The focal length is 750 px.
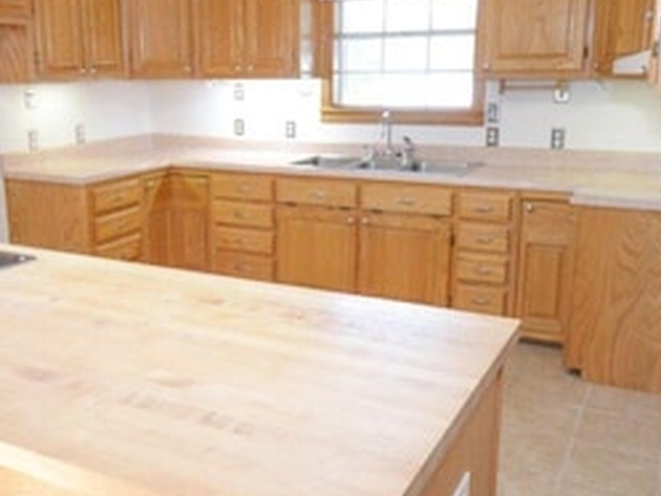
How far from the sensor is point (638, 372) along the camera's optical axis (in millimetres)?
3571

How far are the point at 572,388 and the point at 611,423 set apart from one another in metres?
0.34

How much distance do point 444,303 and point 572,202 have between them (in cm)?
87

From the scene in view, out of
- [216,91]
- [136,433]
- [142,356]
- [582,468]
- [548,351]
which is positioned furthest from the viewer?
[216,91]

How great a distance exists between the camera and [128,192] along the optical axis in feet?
14.1

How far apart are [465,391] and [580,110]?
10.5 ft

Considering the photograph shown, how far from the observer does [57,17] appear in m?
4.06

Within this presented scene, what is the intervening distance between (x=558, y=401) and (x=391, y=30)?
2.40m

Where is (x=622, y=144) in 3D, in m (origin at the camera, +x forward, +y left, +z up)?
(4.16, -1.53, 0.56)

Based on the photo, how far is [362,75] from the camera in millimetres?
4723

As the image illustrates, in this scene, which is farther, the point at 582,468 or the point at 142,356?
the point at 582,468

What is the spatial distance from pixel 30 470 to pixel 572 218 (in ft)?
10.2

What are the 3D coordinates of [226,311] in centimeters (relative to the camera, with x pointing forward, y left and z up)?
(180, 26, -15)

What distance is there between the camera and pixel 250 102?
4964mm

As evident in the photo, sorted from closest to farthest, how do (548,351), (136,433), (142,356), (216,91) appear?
(136,433)
(142,356)
(548,351)
(216,91)

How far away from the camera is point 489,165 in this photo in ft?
14.4

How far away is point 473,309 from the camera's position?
398 cm

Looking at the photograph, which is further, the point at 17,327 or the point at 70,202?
the point at 70,202

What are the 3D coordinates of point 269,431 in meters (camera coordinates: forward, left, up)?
(1.21, 0.10, -0.29)

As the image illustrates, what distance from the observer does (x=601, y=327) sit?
359 cm

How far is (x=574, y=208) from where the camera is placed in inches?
142

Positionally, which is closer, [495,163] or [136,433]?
[136,433]

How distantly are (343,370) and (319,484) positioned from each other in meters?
0.42
